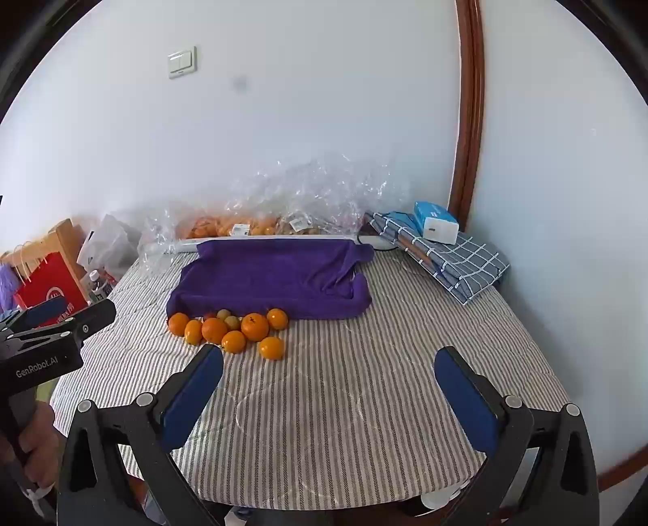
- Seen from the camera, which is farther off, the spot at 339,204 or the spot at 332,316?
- the spot at 339,204
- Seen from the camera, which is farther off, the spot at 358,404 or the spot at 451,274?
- the spot at 451,274
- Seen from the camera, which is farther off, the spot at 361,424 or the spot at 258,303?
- the spot at 258,303
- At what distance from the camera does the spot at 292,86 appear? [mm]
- Approximately 509 millimetres.
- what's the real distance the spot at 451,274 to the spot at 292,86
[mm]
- ~590 millimetres
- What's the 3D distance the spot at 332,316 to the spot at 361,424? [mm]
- Around 178 millimetres.
